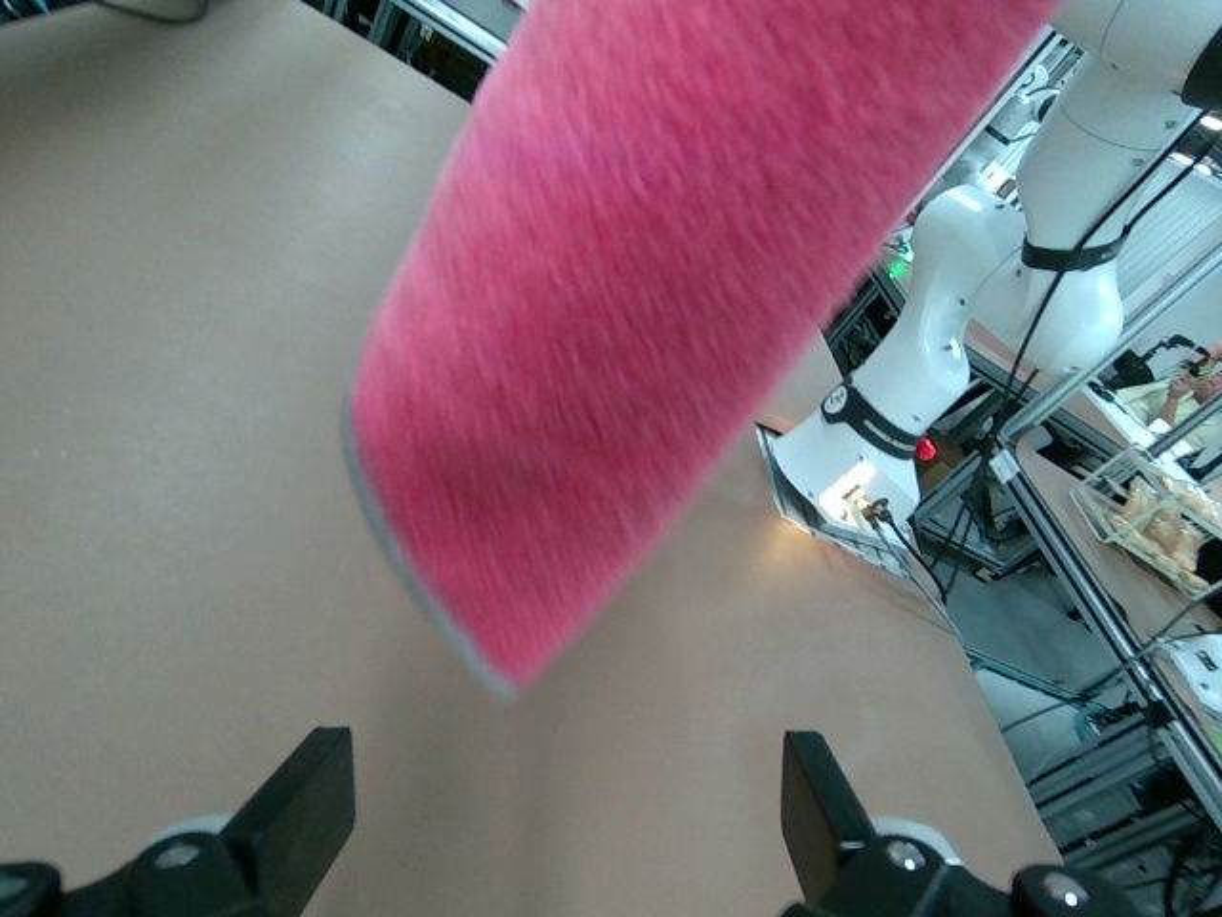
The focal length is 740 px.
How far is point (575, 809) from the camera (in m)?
0.482
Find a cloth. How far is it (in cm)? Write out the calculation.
Location: (650, 308)
Edges: (474, 108), (794, 356)
Size in the image = √((794 − 474)² + (356 − 108)²) = 405 px
Physical size ≈ 8.9 cm
Depth = focal length × physical size / size in the image = 740 × 8.9 / 405 = 16.3 cm
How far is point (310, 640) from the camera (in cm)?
46.4
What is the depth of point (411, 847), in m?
0.410
